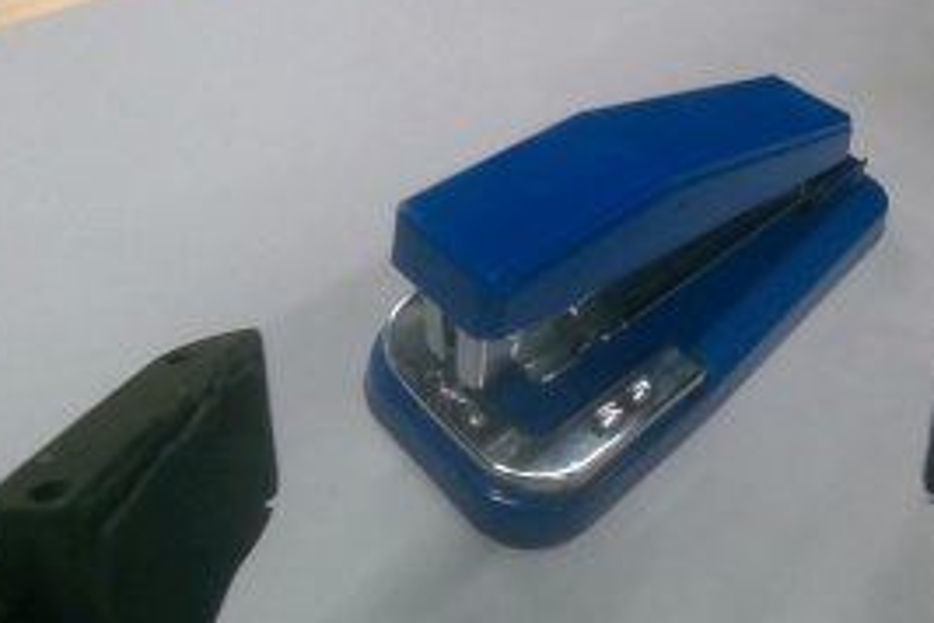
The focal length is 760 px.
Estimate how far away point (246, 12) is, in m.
0.247
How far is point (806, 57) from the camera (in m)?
0.247
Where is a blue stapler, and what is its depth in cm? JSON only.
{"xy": [620, 257], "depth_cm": 12.5}
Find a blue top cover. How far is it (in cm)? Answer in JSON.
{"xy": [641, 173], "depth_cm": 12.4}
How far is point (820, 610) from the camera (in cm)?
13.5
